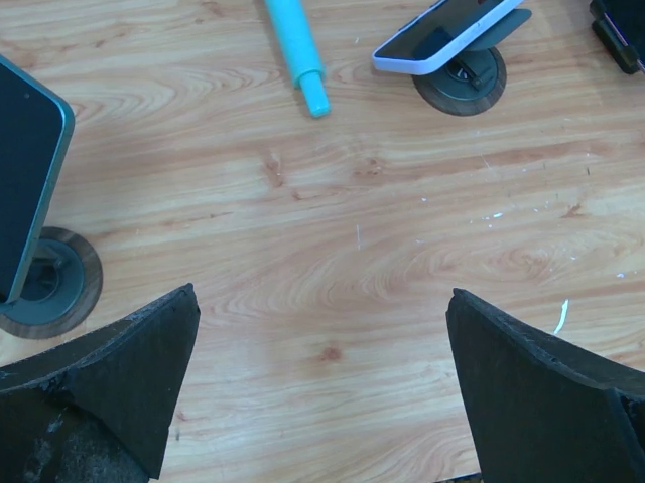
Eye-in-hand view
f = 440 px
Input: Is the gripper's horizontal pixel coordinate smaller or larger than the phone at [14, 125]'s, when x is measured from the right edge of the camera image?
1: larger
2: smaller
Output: 2
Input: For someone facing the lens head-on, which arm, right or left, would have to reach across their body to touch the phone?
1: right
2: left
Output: 2
